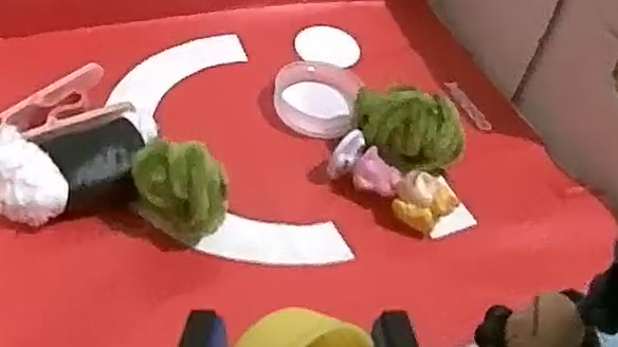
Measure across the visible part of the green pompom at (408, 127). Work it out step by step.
True span ~ 4.1 cm
Opposite edges: (359, 127), (461, 127)
Span in the image = 461 - 359 = 102 px
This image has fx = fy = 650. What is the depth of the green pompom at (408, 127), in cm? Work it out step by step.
Depth = focal length * true span / span in the image = 650 * 4.1 / 102 = 26.1 cm
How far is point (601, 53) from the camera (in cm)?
26.6
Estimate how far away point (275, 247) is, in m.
0.226
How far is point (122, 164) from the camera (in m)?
0.220
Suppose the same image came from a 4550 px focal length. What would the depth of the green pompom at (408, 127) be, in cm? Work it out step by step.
Depth = focal length * true span / span in the image = 4550 * 4.1 / 102 = 182.9 cm
